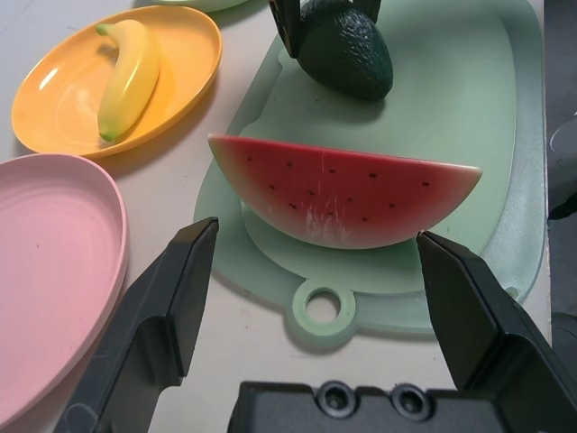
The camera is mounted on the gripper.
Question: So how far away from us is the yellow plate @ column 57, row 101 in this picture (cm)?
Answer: ~34.5 centimetres

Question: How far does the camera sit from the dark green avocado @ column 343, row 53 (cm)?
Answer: ~25.0 centimetres

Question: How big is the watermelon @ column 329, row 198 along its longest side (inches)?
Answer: ~4.4 inches

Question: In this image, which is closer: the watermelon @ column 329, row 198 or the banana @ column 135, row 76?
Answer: the watermelon

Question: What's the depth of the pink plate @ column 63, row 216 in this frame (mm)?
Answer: ~269 millimetres

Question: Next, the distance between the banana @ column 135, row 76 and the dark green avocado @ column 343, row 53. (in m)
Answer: ~0.178 metres

